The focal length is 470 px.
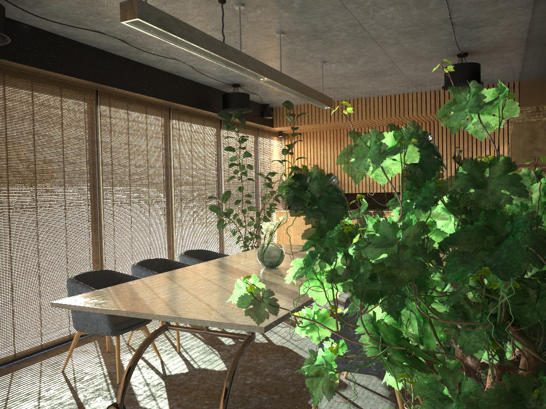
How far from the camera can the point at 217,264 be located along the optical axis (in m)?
5.26

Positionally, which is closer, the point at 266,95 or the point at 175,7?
the point at 175,7

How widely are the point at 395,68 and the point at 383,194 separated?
12.8ft

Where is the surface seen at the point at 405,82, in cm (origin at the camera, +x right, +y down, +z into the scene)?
(221, -204, 789)

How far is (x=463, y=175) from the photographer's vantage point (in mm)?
749

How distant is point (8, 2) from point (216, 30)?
77.8 inches

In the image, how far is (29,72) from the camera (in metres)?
5.09

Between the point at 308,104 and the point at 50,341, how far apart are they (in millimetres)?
6510

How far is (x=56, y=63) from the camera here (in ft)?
16.8

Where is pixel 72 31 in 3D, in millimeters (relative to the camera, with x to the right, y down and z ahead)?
(-2144, -1859, 5064)

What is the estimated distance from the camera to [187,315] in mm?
3106

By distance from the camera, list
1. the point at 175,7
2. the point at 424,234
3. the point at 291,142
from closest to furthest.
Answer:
the point at 424,234 → the point at 175,7 → the point at 291,142

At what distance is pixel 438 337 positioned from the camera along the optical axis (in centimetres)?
88

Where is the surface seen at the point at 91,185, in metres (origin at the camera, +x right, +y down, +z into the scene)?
(-2.26, -0.24, 5.88)

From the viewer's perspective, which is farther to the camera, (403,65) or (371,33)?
(403,65)

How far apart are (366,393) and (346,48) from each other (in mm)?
4034

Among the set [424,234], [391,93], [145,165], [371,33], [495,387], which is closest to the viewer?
[495,387]

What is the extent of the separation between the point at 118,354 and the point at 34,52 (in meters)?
3.19

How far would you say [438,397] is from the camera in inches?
27.2

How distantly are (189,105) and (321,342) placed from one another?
4.94 metres

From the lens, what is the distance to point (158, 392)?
4125 millimetres

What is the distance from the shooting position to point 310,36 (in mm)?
5421

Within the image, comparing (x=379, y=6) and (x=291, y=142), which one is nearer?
(x=379, y=6)
